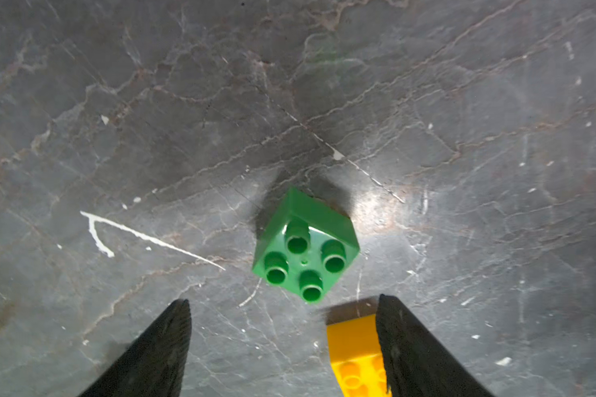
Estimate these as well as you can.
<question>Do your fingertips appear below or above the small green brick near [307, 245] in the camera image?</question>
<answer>Below</answer>
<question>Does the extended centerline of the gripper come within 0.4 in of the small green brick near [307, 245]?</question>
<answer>No</answer>
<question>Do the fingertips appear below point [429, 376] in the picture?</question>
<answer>No</answer>
